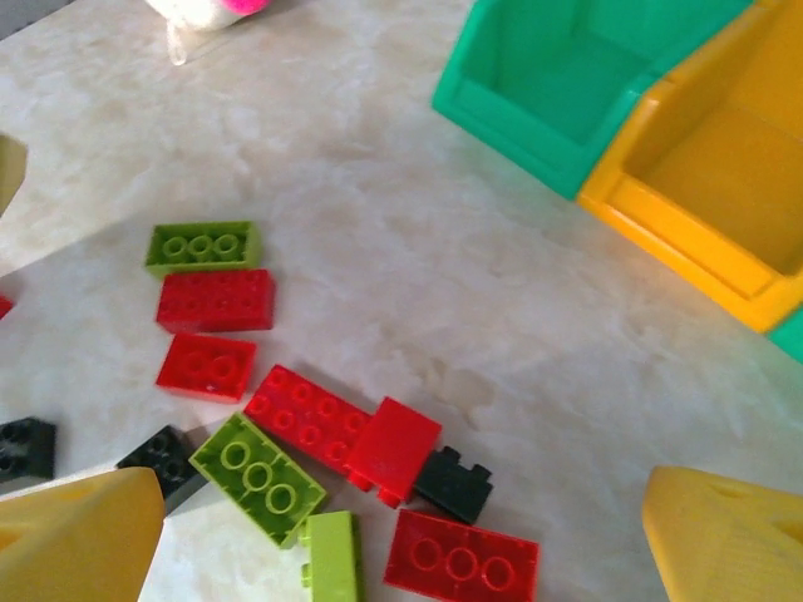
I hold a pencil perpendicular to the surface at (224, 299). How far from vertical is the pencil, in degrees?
about 1°
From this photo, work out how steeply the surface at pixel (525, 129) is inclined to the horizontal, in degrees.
about 50°
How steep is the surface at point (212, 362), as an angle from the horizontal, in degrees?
about 4°
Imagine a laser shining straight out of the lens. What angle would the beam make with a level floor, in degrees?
about 62°
